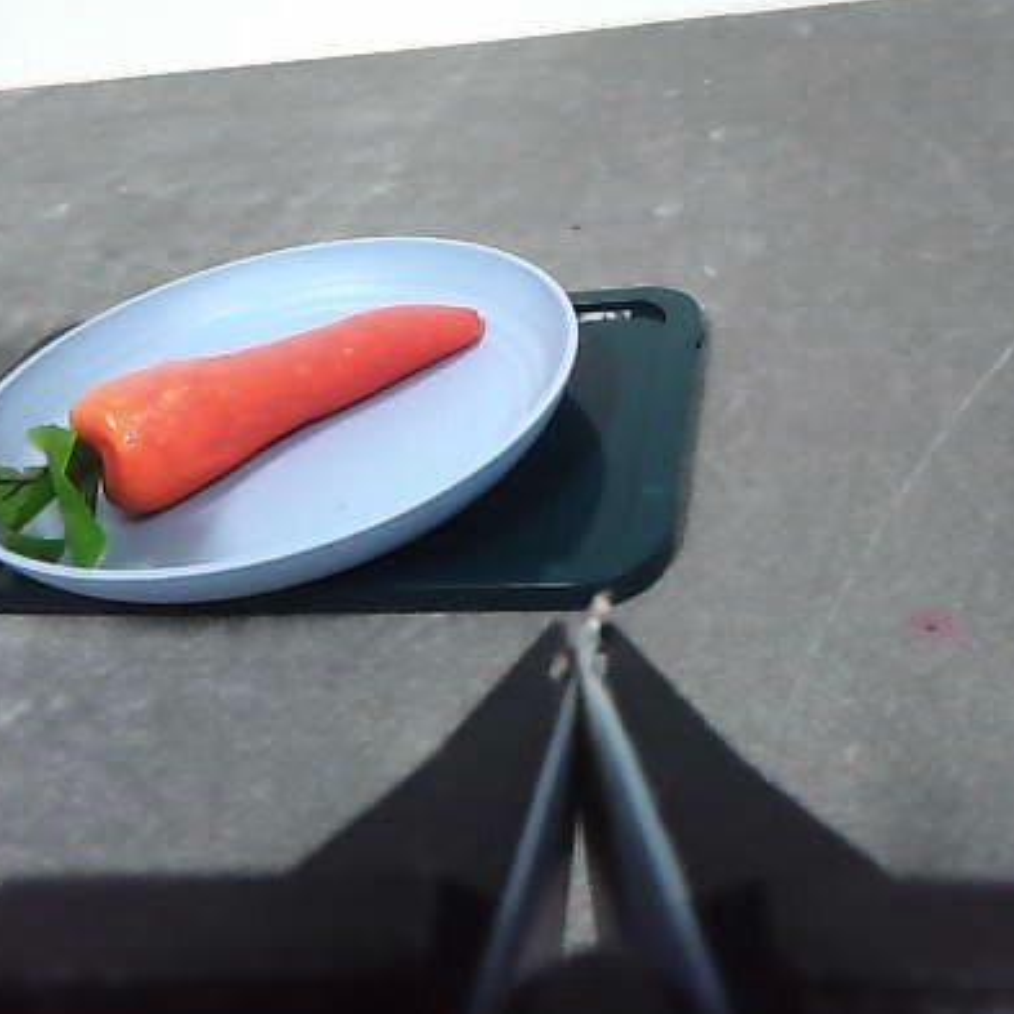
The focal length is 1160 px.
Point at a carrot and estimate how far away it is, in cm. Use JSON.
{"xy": [166, 424], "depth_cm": 34.0}
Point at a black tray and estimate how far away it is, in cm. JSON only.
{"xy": [579, 522], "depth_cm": 33.0}
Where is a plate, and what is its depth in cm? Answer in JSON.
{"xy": [380, 470], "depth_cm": 36.0}
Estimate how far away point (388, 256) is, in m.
0.441
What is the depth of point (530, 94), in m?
0.653
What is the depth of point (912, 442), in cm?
34.3
